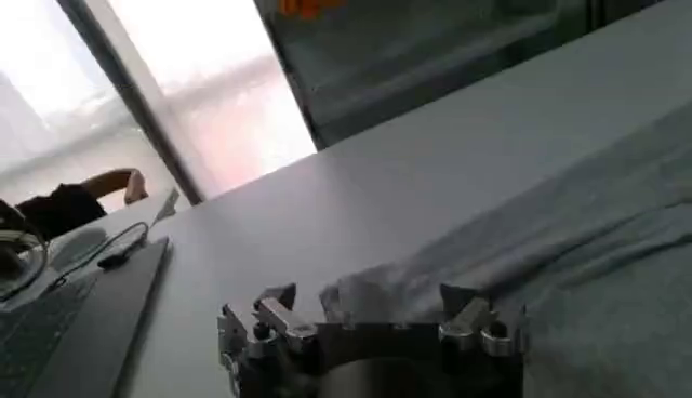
**Question:** Please tell me the depth of point [537, 30] as seen from the camera. Tell me briefly.
**Answer:** Maybe 3.9 ft.

**Question:** the depth at point [543, 74]? Tell me briefly.
**Answer:** Close to 1.9 ft.

**Question:** Tell me how far into the scene point [510, 63] sits, measured from the camera. Tell me briefly.
**Answer:** Point [510, 63] sits about 5.1 ft away.

